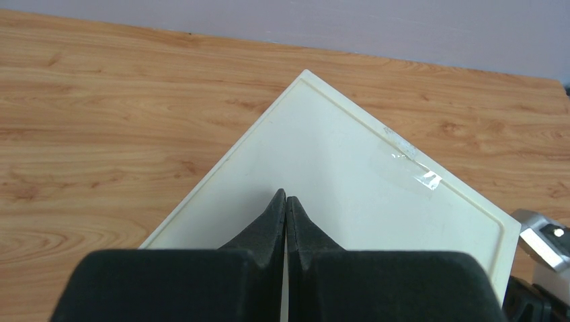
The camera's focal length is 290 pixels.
Prompt: How far back from point x=445, y=219 is point x=540, y=118 along the optical axis? No need to be exact.
Response: 0.44m

Prompt: Is the gap between the camera and point x=497, y=88 smaller than 0.91m? Reply YES or NO.
Response: YES

Prompt: What is the range offset of point x=546, y=139 behind point x=129, y=203? No need to be exact.
Response: 0.23m

Prompt: From where this photo was taken, how far away is point x=343, y=202? No need to be exact.
Response: 0.16m

